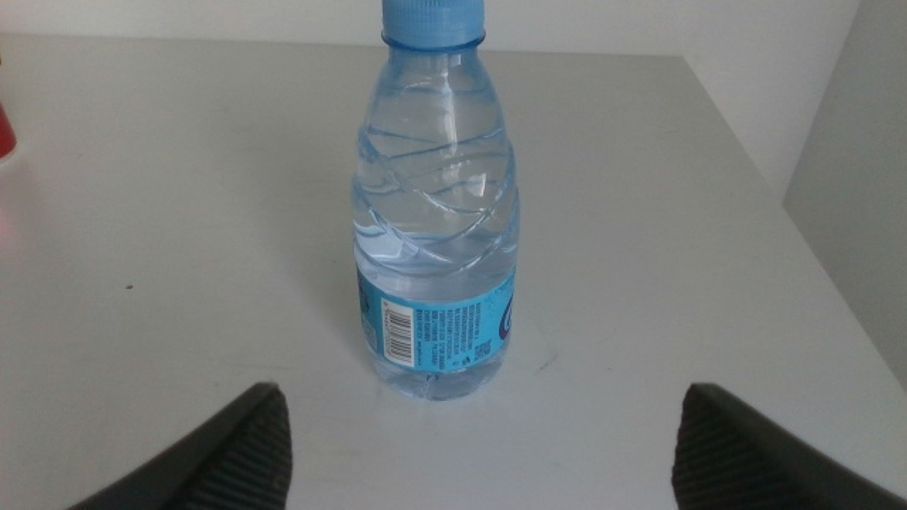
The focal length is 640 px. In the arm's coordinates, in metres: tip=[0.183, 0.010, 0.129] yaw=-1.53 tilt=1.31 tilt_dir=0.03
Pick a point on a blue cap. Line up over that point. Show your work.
Blue cap: at (427, 23)
Where the gripper would land: below the image
Gap right in the image ≈ -0.016 m
Gap up in the image ≈ 0.117 m
Image right, in the arm's axes = (cos(yaw), sin(yaw)) = (cos(-1.53), sin(-1.53)) = (0.041, -0.999)
Image up, in the arm's axes = (-sin(yaw), cos(yaw)) = (0.999, 0.041)
Move = gap right * image right + gap up * image up = -0.016 * (0.041, -0.999) + 0.117 * (0.999, 0.041) = (0.116, 0.021) m
Target = tip + move = (0.183, 0.010) + (0.116, 0.021) = (0.299, 0.031) m
Length of the move = sqrt(0.116^2 + 0.021^2) = 0.118 m
Already lined up (within 0.02 m)? 0.118 >= 0.02, so no
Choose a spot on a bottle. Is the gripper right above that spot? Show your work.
Bottle: at (435, 197)
Where the gripper would land: below the image
Gap right in the image ≈ -0.013 m
Gap up in the image ≈ 0.111 m
Image right, in the arm's axes = (cos(yaw), sin(yaw)) = (cos(-1.53), sin(-1.53)) = (0.041, -0.999)
Image up, in the arm's axes = (-sin(yaw), cos(yaw)) = (0.999, 0.041)
Move = gap right * image right + gap up * image up = -0.013 * (0.041, -0.999) + 0.111 * (0.999, 0.041) = (0.110, 0.018) m
Target = tip + move = (0.183, 0.010) + (0.110, 0.018) = (0.293, 0.028) m
Length of the move = sqrt(0.110^2 + 0.018^2) = 0.111 m
Lined up (within 0.02 m)? 0.111 >= 0.02, so no
